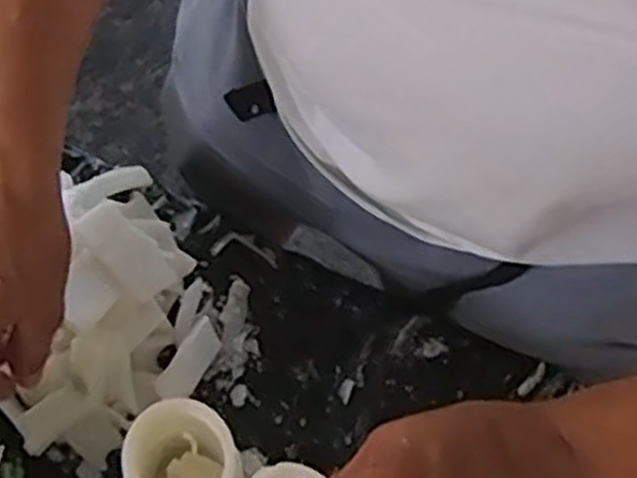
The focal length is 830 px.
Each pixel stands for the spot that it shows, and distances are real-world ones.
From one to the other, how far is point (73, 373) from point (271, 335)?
13.8 cm

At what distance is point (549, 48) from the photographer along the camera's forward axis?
0.265 m

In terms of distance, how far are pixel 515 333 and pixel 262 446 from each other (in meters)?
0.179

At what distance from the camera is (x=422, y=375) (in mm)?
589

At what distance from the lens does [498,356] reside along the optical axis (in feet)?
1.957

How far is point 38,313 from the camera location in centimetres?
43.5

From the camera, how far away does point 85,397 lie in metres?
0.531

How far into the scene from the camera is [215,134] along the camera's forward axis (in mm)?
596

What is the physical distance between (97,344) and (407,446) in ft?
0.748

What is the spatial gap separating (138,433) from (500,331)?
253 mm

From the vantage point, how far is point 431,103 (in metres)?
0.313

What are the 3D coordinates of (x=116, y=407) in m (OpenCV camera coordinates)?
(-0.132, 0.108, 0.539)

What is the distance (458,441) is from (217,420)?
0.464 feet

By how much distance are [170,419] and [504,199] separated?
0.712 ft

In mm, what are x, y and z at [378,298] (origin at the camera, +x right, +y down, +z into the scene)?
(39, 40, 601)

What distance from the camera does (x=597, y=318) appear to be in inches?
20.55

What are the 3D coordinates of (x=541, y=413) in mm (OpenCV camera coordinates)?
(92, 73, 382)

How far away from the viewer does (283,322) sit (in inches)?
23.32
